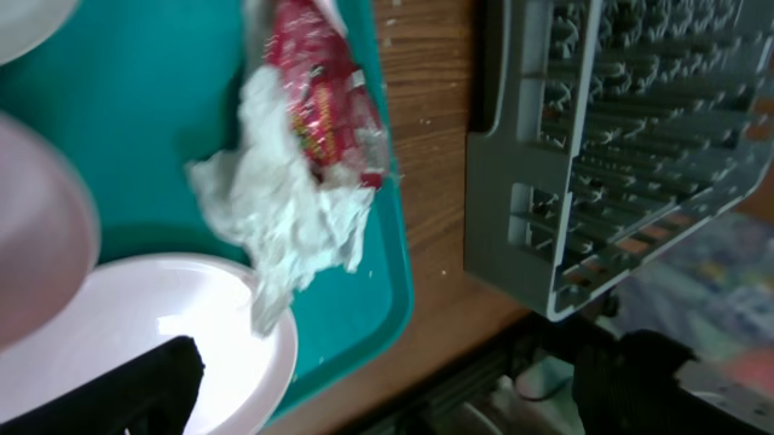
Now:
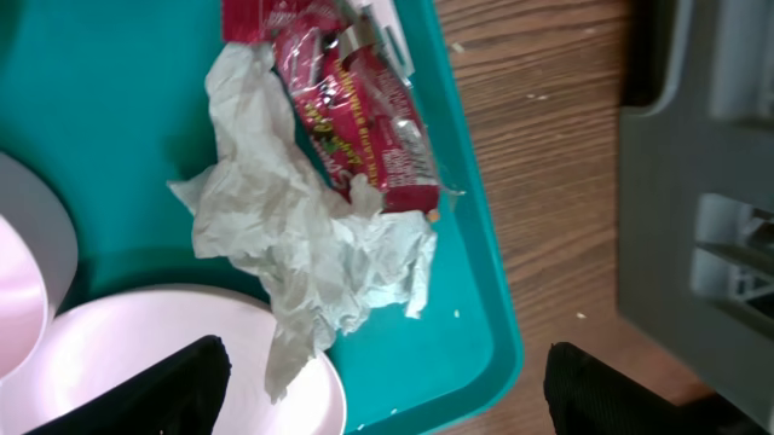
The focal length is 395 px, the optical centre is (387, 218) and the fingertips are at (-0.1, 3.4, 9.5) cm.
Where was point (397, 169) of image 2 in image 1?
[353, 161]
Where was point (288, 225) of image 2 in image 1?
[291, 195]
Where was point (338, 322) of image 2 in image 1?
[296, 280]
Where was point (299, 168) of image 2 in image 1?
[298, 156]
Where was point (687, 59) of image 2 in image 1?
[505, 108]
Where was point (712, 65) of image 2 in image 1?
[517, 113]
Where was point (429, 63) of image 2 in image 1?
[370, 94]
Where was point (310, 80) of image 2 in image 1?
[300, 98]
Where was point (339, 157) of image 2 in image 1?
[309, 151]
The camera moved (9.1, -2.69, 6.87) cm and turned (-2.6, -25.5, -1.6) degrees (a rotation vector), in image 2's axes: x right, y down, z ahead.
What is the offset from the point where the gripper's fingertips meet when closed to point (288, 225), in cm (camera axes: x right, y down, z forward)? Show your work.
Match in image 1: (291, 195)
Lens distortion: small
Without the rotation = (291, 195) rotated by (2.6, 25.5, 1.6) degrees = (471, 177)
Shift in x = 471 − 288 = 183 px
Pixels from centre = 471 − 387 = 84 px
Depth = (focal length × move right − pixels from centre × move ahead) / shift = (395 × 9.1 − 84 × 6.87) / 183 = (3594.5 − 577.08) / 183 = 3017.42 / 183 = 16.5 cm
Right of the camera = (x − centre x) × depth / focal length = (288 − 387) × 16.5 / 395 = -4.1 cm
Down from the camera = (y − centre y) × depth / focal length = (225 − 218) × 16.5 / 395 = 0.3 cm
Offset = (right, down, depth) − fingertips = (-4.1, 0.3, 16.5) − (-0.1, 3.4, 9.5) = (-4.0, -3.1, 7.0) cm
Between the fingers? no
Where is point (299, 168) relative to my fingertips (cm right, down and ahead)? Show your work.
Match in image 1: (298, 156)
Lens distortion: small
Without the rotation = (298, 156) rotated by (2.6, 25.5, 1.6) degrees = (479, 137)
Shift in x = 479 − 299 = 180 px
Pixels from centre = 479 − 387 = 92 px
Depth = (focal length × move right − pixels from centre × move ahead) / shift = (395 × 9.1 − 92 × 6.87) / 180 = (3594.5 − 632.04) / 180 = 2962.46 / 180 = 16.5 cm
Right of the camera = (x − centre x) × depth / focal length = (299 − 387) × 16.5 / 395 = -3.7 cm
Down from the camera = (y − centre y) × depth / focal length = (168 − 218) × 16.5 / 395 = -2.1 cm
Offset = (right, down, depth) − fingertips = (-3.7, -2.1, 16.5) − (-0.1, 3.4, 9.5) = (-3.6, -5.5, 7.0) cm
Between the fingers? no
